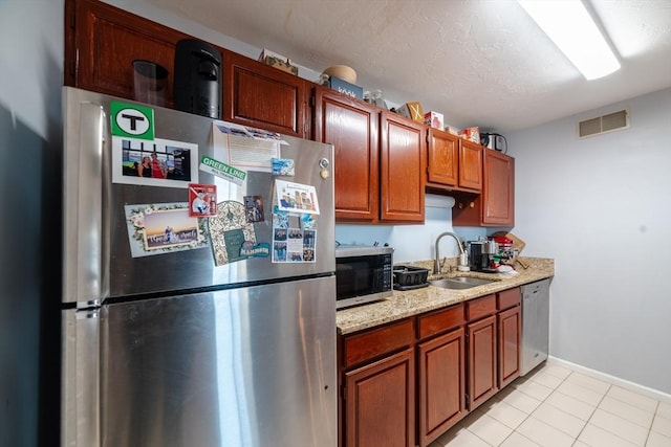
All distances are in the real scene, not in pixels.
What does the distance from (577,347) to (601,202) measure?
4.54ft

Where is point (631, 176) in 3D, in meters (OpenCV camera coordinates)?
(2.52, -0.40, 2.27)

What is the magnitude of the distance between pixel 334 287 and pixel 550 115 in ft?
9.59

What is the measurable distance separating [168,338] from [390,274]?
1.19 m

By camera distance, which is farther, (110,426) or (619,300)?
(619,300)

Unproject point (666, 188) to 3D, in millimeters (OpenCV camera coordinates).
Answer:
(2623, -274, 2117)

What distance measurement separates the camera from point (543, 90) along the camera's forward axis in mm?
2107

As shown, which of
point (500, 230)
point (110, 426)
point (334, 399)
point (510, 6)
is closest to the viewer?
point (110, 426)

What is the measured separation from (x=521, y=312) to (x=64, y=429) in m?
2.82

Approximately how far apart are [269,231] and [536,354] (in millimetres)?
2887

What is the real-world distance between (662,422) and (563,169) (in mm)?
2097

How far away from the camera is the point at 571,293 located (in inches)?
103

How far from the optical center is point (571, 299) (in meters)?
2.60

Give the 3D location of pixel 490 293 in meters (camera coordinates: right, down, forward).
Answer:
(1.13, 0.51, 1.95)

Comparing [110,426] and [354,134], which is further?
[354,134]

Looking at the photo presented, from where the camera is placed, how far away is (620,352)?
91.1 inches

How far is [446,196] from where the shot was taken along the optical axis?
2.55m

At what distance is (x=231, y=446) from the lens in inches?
32.0

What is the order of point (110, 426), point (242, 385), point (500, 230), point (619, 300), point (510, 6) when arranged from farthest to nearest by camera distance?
point (500, 230) → point (619, 300) → point (510, 6) → point (242, 385) → point (110, 426)

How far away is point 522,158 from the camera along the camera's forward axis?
295 cm

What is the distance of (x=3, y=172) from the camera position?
68cm

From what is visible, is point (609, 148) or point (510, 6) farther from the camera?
point (609, 148)

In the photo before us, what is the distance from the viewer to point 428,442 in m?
1.53
